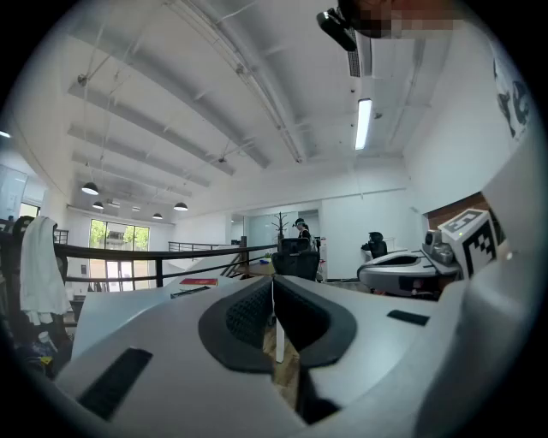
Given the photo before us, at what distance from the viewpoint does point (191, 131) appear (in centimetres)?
269.2

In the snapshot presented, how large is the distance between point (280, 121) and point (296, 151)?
1.22 meters

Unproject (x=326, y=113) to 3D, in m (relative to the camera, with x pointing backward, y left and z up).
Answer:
(-2.210, -1.130, 2.195)

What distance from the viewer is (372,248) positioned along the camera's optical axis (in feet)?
6.42

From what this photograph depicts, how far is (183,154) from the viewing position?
3.44 m

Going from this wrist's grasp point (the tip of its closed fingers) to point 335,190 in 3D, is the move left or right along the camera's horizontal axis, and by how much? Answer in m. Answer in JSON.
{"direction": "right", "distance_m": 1.755}

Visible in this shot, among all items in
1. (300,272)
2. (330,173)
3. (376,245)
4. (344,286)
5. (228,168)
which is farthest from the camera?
(228,168)

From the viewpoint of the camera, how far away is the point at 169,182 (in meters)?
4.68

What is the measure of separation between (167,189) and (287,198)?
521.4 centimetres

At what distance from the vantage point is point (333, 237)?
3.32m

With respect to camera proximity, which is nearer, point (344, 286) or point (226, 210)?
point (344, 286)

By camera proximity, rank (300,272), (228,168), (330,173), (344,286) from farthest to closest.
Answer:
(228,168)
(330,173)
(344,286)
(300,272)

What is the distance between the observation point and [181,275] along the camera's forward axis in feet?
3.84

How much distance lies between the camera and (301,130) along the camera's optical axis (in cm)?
260.8

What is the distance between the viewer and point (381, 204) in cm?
285.5

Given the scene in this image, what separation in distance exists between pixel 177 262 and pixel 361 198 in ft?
26.64

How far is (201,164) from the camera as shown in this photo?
414.6 cm

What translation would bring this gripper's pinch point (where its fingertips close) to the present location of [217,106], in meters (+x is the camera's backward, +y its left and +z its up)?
(-1.989, 1.197, 2.362)

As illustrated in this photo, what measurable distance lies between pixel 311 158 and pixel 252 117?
2.13 meters

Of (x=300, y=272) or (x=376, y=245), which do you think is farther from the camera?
(x=376, y=245)

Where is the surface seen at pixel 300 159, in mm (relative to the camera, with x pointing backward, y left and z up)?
(-3723, -836, 1733)

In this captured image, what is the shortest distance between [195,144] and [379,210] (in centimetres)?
550.4

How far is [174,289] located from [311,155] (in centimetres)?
431.0

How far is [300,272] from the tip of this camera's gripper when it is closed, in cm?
139.3

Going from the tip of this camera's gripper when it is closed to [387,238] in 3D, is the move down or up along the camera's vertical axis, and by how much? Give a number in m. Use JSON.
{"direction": "down", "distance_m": 0.518}

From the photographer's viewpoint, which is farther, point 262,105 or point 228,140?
point 228,140

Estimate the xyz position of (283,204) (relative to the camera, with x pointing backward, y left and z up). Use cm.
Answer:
(-415.0, -33.0, 36.1)
